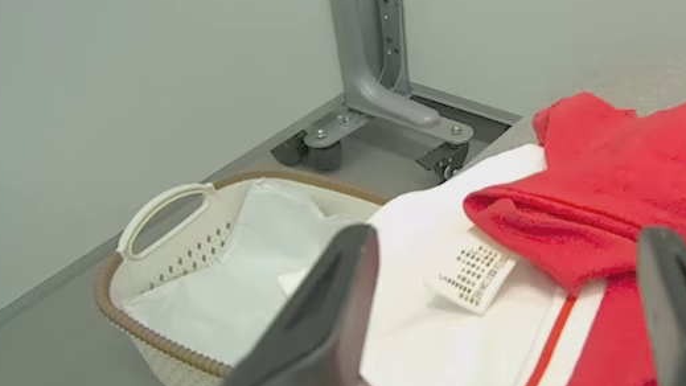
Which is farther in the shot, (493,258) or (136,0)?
(136,0)

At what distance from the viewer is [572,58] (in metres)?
0.81

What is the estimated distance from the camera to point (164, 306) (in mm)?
672

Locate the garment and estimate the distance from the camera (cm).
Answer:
(620, 194), 21.1 cm

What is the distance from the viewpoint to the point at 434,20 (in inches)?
37.13

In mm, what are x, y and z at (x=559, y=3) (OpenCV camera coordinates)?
(275, -244, 791)

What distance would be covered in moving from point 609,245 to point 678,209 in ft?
0.10

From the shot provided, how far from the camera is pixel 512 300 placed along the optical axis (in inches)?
8.18

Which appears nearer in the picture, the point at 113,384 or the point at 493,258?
the point at 493,258

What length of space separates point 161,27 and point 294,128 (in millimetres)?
247

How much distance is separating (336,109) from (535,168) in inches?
29.22

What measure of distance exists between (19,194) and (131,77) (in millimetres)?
158

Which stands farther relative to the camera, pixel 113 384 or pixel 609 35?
pixel 609 35

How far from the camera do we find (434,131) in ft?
3.05

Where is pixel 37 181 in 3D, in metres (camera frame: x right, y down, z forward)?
(-0.288, -0.010, 0.696)

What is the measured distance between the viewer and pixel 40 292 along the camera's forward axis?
0.74m

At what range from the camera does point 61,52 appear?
67.1 cm

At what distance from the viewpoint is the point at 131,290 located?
665 millimetres

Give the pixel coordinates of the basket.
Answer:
(171,213)
